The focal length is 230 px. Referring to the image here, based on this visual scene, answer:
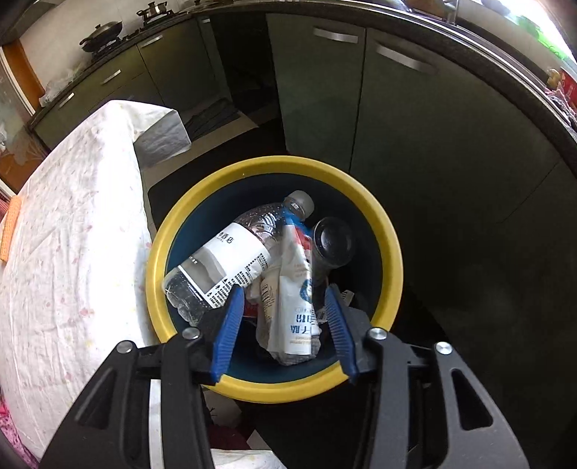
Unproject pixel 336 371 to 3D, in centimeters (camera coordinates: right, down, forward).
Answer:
(3.3, 9.2, 13.1)

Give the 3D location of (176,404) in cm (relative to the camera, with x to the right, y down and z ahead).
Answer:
(-3.0, 4.6, 4.3)

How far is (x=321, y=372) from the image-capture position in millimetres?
137

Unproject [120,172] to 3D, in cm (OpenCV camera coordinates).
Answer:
(-20.4, -7.6, 21.5)

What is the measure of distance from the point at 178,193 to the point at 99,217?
0.95m

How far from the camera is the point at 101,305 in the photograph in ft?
0.41

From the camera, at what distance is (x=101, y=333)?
114mm

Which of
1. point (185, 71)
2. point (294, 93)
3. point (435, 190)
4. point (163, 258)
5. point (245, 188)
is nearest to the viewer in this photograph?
point (163, 258)

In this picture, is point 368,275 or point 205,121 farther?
point 205,121

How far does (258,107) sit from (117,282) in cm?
102.2

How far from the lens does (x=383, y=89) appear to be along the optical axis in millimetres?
345

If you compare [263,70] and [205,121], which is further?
[205,121]

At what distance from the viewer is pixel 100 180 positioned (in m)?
0.18

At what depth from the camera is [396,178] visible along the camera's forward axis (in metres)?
0.47

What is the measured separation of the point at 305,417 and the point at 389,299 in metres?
0.69

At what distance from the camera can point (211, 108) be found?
1.34 meters

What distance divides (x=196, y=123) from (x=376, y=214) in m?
1.48

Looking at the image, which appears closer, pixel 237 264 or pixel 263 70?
pixel 237 264

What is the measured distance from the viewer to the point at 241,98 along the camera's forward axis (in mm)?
1054

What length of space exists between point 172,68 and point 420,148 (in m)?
1.41

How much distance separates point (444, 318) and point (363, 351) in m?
0.70

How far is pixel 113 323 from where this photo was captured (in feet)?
0.42

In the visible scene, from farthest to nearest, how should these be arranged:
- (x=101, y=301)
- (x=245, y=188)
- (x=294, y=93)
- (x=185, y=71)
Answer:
1. (x=185, y=71)
2. (x=294, y=93)
3. (x=245, y=188)
4. (x=101, y=301)
